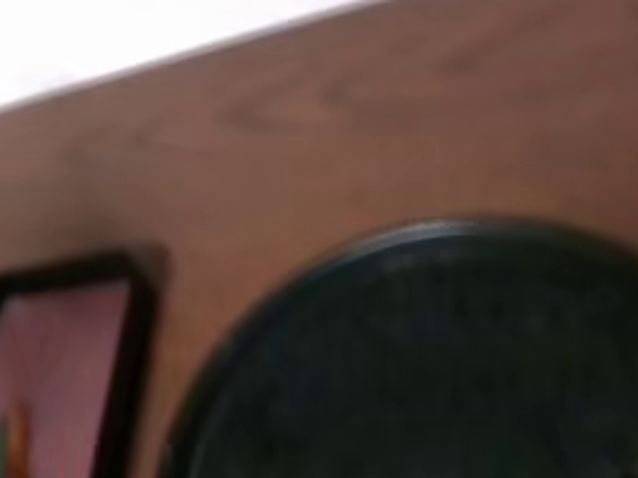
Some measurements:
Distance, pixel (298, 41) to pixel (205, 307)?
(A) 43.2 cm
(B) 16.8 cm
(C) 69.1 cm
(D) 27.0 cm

D

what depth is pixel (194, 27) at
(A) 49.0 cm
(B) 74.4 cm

B

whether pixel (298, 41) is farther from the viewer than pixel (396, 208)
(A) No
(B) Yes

B

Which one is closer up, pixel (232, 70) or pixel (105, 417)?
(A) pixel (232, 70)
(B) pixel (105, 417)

B

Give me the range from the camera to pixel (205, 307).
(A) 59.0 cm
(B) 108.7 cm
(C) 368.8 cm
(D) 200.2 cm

A

